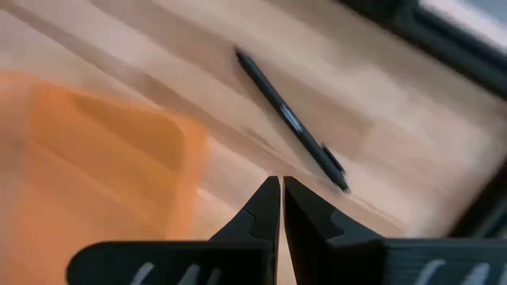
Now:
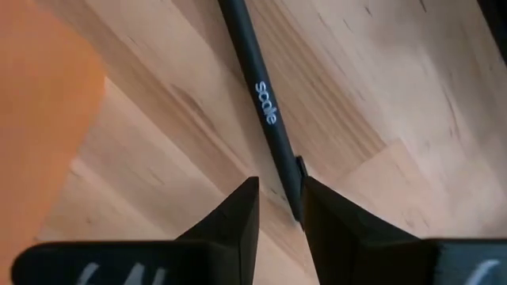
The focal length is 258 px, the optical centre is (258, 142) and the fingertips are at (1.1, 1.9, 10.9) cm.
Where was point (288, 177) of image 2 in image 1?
[323, 162]
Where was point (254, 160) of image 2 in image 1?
[299, 158]
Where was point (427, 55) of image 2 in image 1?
[372, 64]
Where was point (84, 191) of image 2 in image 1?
[206, 207]
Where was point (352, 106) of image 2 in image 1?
[341, 106]
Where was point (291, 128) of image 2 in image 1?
[312, 130]
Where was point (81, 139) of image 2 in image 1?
[200, 175]
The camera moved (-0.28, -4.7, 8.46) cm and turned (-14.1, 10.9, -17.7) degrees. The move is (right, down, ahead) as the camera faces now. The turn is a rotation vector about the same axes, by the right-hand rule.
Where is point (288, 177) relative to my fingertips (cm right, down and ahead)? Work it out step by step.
In image 1: (323, 162)
Lens distortion: small
With the camera's turn undone = (323, 162) rotated by (14.1, -10.9, 17.7) degrees = (274, 110)
Disparity in y = 110 − 177 = -67 px
Pixels from centre = 110 − 142 = -32 px
Depth = (focal length × move down − pixels from centre × move ahead) ÷ disparity = (258 × (-4.7) − (-32) × 8.46) ÷ (-67) = (-1212.6 − (-270.72)) ÷ (-67) = -941.88 ÷ (-67) = 14.1 cm
Right of the camera = (x − centre x) × depth ÷ focal length = (288 − 258) × 14.1 ÷ 258 = 1.6 cm
Down from the camera = (y − centre y) × depth ÷ focal length = (177 − 142) × 14.1 ÷ 258 = 1.9 cm
From the fingertips = (right, down, depth) − fingertips = (1.6, 1.9, 14.1) − (1.1, 1.9, 10.9) = (0.5, 0.0, 3.2) cm
Is that point where the fingertips would close? no
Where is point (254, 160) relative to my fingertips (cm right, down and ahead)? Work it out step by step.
In image 1: (299, 158)
Lens distortion: small
With the camera's turn undone = (299, 158) rotated by (14.1, -10.9, 17.7) degrees = (253, 99)
Disparity in y = 99 − 160 = -61 px
Pixels from centre = 99 − 142 = -43 px
Depth = (focal length × move down − pixels from centre × move ahead) ÷ disparity = (258 × (-4.7) − (-43) × 8.46) ÷ (-61) = (-1212.6 − (-363.78)) ÷ (-61) = -848.82 ÷ (-61) = 13.9 cm
Right of the camera = (x − centre x) × depth ÷ focal length = (254 − 258) × 13.9 ÷ 258 = -0.2 cm
Down from the camera = (y − centre y) × depth ÷ focal length = (160 − 142) × 13.9 ÷ 258 = 1.0 cm
From the fingertips = (right, down, depth) − fingertips = (-0.2, 1.0, 13.9) − (1.1, 1.9, 10.9) = (-1.3, -0.9, 3.0) cm
Is that point where the fingertips would close? no
